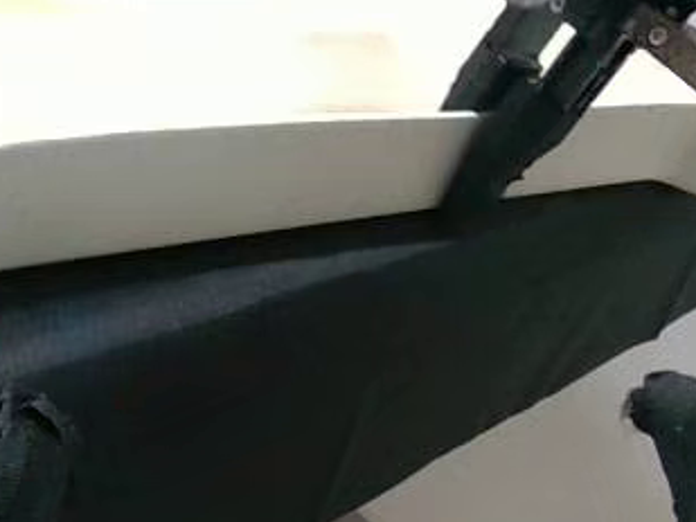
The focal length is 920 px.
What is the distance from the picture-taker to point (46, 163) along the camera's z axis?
0.616 feet

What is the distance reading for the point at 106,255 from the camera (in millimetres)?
233

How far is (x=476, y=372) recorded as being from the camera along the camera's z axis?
14.03 inches

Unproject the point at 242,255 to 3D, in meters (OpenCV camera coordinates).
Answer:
(-0.030, -0.001, 0.253)

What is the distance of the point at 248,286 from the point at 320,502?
0.111 m

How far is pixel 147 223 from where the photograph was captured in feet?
0.742

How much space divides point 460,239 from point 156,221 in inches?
4.23

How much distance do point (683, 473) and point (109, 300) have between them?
0.155m

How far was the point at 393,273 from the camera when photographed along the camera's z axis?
10.84 inches

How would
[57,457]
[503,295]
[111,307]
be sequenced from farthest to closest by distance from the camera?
[503,295]
[111,307]
[57,457]

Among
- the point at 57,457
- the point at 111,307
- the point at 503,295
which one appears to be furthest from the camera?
the point at 503,295

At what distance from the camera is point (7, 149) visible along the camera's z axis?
18.0cm

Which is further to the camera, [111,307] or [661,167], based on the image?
[661,167]

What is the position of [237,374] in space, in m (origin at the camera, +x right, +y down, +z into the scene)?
(-0.030, 0.031, 0.243)

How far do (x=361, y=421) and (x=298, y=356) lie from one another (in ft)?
0.192

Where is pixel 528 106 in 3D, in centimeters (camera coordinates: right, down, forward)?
(5.2, -4.5, 27.7)

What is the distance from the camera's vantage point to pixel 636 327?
0.464 m

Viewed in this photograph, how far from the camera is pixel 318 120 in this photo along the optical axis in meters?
0.232

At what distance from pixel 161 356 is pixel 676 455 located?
14.4cm

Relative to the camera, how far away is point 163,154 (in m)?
0.209

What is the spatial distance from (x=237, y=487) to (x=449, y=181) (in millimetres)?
117

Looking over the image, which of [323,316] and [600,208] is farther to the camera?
[600,208]
